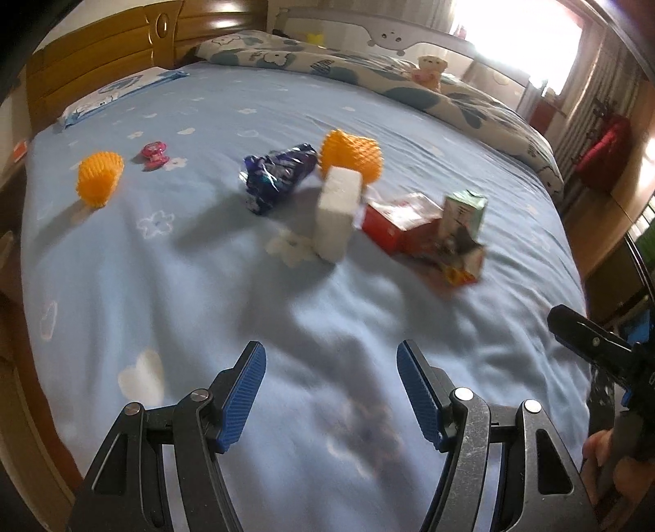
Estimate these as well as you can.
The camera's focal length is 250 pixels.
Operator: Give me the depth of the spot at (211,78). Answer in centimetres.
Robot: 74.2 cm.
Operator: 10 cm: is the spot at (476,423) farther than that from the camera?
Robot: No.
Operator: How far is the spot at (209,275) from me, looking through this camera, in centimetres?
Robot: 21.3 cm.
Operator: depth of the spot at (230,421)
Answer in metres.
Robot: 0.072 m.
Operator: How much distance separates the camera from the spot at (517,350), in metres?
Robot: 0.189 m.
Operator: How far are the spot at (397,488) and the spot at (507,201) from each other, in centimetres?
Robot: 52.6 cm.
